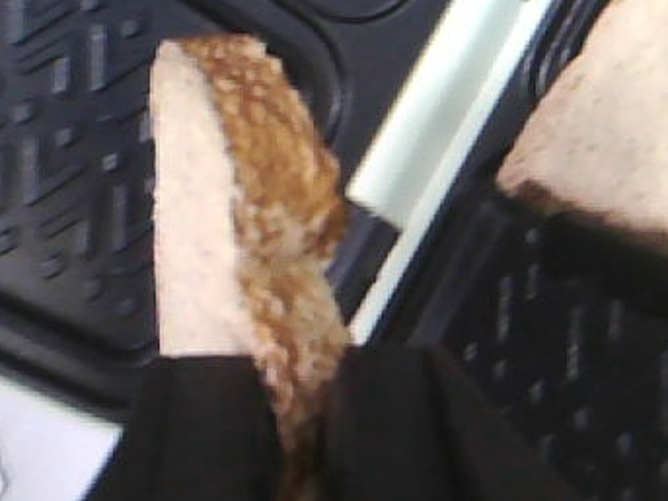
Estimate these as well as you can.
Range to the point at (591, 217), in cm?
20.4 cm

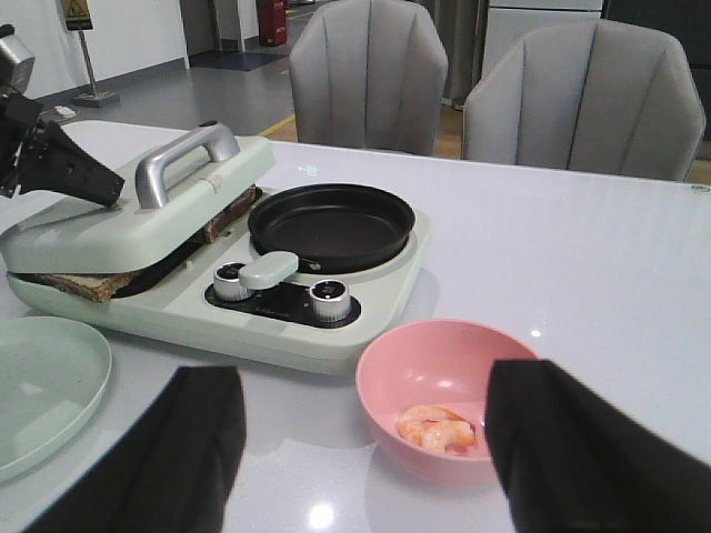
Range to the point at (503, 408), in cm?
9.8 cm

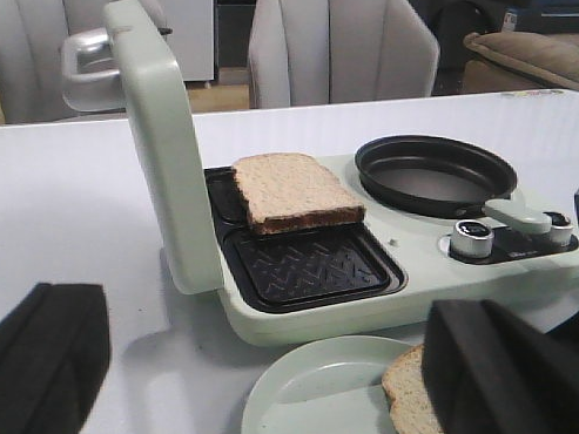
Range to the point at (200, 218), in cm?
35.3 cm

